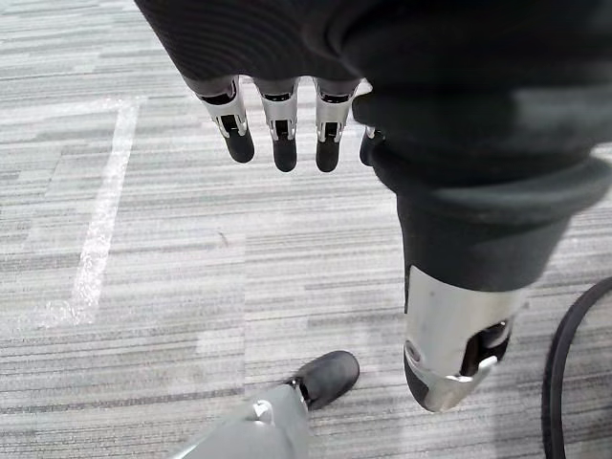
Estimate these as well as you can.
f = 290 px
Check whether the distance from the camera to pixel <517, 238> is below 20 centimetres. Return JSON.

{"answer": true}

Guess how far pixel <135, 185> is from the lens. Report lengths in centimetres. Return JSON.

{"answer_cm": 67.9}

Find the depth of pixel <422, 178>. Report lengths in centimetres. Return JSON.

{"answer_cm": 6.9}

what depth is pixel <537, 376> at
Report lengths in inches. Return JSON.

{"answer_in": 19.5}

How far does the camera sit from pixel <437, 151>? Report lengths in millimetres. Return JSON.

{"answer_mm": 62}

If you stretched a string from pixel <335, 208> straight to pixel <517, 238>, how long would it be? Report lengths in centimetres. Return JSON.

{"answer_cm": 57.8}

